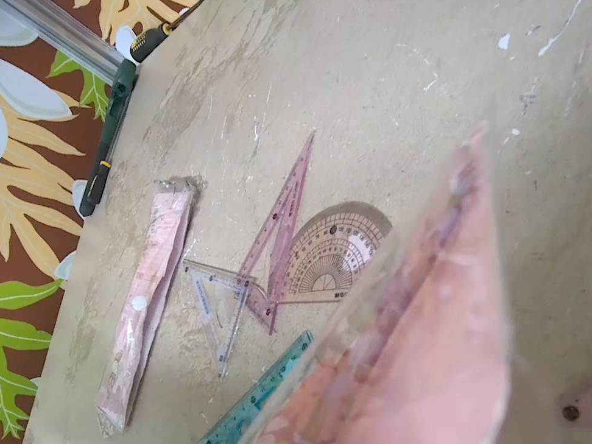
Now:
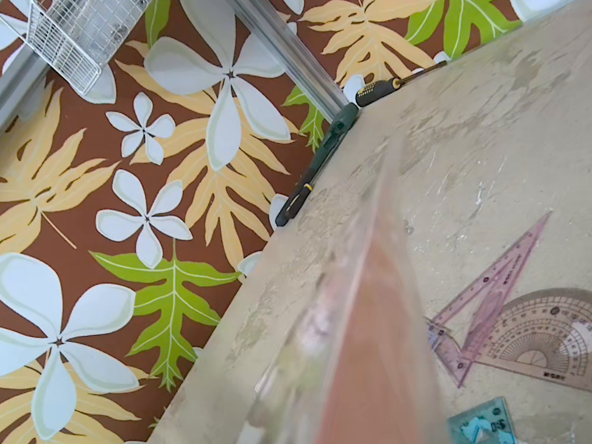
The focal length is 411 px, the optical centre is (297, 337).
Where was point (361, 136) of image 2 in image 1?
[145, 95]
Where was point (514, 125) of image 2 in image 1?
[271, 49]
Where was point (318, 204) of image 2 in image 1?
[119, 180]
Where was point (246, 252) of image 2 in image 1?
[60, 254]
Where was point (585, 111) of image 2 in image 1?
[325, 21]
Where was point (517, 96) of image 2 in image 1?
[269, 18]
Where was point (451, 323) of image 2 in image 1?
[254, 271]
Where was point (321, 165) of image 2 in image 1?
[113, 136]
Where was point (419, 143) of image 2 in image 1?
[197, 89]
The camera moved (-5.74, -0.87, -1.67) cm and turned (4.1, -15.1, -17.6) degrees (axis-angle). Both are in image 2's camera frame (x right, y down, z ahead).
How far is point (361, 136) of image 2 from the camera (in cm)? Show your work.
In image 1: (145, 95)
Lens distortion: small, but non-square pixels can throw off triangulation
Depth ≈ 63.4 cm
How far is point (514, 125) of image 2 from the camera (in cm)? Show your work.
In image 1: (271, 49)
Lens distortion: small, but non-square pixels can throw off triangulation
Depth ≈ 36.4 cm
